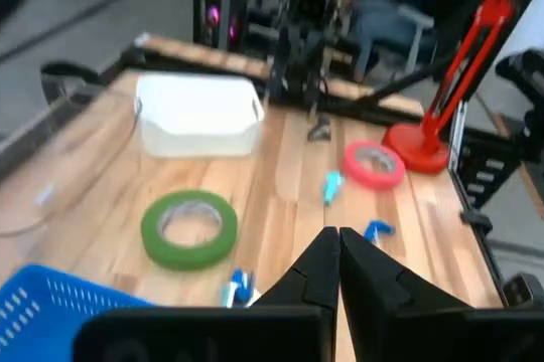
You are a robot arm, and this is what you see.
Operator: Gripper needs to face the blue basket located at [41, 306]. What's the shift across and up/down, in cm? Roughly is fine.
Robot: 28 cm to the left, 17 cm down
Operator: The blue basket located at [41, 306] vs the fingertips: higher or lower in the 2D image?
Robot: lower
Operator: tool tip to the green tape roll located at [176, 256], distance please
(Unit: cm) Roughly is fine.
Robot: 33 cm
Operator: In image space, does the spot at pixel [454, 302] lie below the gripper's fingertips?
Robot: yes
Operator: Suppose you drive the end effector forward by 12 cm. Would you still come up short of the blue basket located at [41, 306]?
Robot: yes
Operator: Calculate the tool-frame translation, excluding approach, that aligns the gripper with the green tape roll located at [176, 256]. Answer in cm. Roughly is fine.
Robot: 17 cm to the left, 16 cm down
